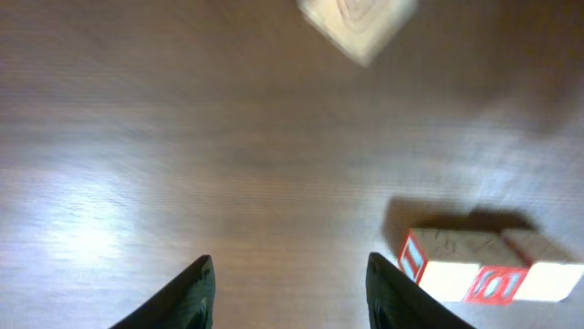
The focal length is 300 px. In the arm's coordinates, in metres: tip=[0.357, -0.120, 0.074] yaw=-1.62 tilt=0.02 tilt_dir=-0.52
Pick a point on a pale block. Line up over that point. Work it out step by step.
Pale block: pixel (557, 270)
Spot straight below the gripper: (289, 163)
Error right in the image ≈ 0.154 m
Error up in the image ≈ -0.054 m
Image right, in the arm's axes = (cos(yaw), sin(yaw)) = (cos(-1.62), sin(-1.62)) = (-0.049, -0.999)
Image up, in the arm's axes = (-sin(yaw), cos(yaw)) = (0.999, -0.049)
Move = error right · image right + error up · image up = 0.154 · (-0.049, -0.999) + (-0.054) · (0.999, -0.049) = (-0.061, -0.151) m
Goal = tip + move = (0.357, -0.120) + (-0.061, -0.151) = (0.296, -0.271) m
Distance to move = √((-0.061)² + (-0.151)²) = 0.163 m
Already lined up (within 0.02 m)? 0.163 ≥ 0.02, so no
